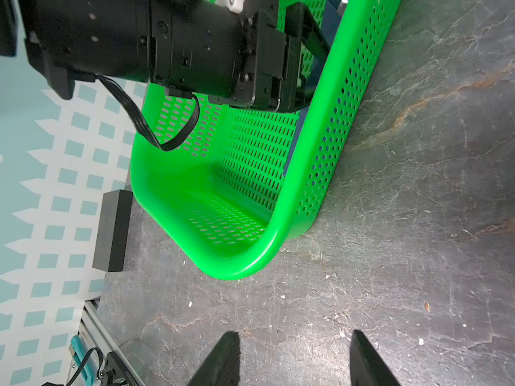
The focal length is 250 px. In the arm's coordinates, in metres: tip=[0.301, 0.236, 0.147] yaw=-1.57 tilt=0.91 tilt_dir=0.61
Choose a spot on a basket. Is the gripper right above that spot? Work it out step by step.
Basket: at (245, 260)
Where the gripper would land: (387, 307)
Gap right in the image: about -0.071 m
Gap up in the image: about 0.034 m
Image right, in the arm's axes = (cos(yaw), sin(yaw)) = (cos(-1.57), sin(-1.57)) = (0.001, -1.000)
Image up, in the arm's axes = (-sin(yaw), cos(yaw)) = (1.000, 0.001)
Move = gap right * image right + gap up * image up = -0.071 * (0.001, -1.000) + 0.034 * (1.000, 0.001) = (0.034, 0.071) m
Goal = tip + move = (0.301, 0.236) + (0.034, 0.071) = (0.335, 0.307) m
Distance to move = sqrt(0.034^2 + 0.071^2) = 0.079 m
Lined up (within 0.02 m)? 0.079 >= 0.02, so no
